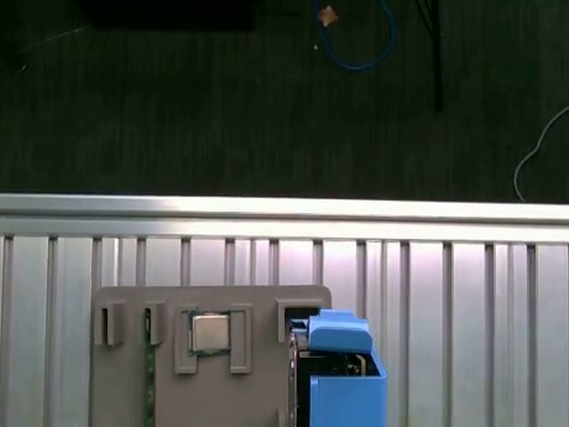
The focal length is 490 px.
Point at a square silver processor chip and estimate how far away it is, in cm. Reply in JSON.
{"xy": [209, 327], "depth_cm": 42.1}
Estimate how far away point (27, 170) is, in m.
1.255
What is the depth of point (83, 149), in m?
1.260
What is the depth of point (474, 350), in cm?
44.8
